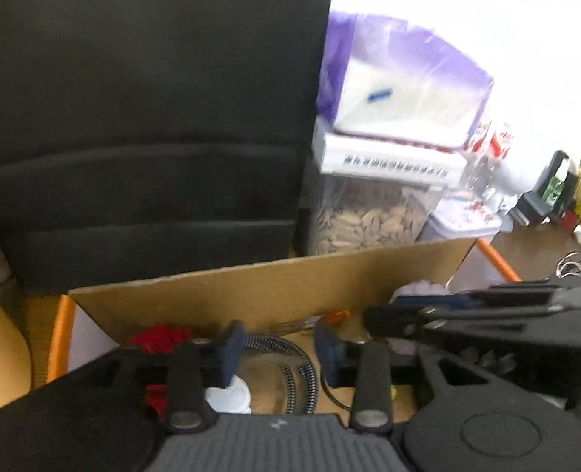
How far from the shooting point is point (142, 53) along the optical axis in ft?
0.463

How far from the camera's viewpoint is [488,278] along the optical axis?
0.236 m

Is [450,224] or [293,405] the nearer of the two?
[293,405]

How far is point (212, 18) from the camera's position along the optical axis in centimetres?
13.9

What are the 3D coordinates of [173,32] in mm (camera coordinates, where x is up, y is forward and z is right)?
(112, 139, -62)

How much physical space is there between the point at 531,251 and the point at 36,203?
574 millimetres

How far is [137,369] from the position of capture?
7.6 centimetres

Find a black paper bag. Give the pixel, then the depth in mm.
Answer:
(142,106), 160 mm

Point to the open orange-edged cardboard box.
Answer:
(265, 293)

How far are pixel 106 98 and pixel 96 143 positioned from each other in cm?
3.0

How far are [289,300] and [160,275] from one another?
0.108 m

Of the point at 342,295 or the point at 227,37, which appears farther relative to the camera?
the point at 342,295

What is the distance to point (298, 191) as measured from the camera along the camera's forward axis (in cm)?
22.3

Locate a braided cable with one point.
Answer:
(311, 382)

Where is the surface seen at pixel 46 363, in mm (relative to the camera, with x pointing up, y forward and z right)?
(-92, 169, -179)

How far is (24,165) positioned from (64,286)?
111 millimetres

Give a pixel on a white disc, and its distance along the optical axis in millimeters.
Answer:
(228, 399), 169 millimeters

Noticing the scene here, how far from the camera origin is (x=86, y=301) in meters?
0.155

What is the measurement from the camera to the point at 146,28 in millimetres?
133

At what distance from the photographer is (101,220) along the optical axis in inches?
7.70

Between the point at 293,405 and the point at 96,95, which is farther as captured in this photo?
the point at 293,405
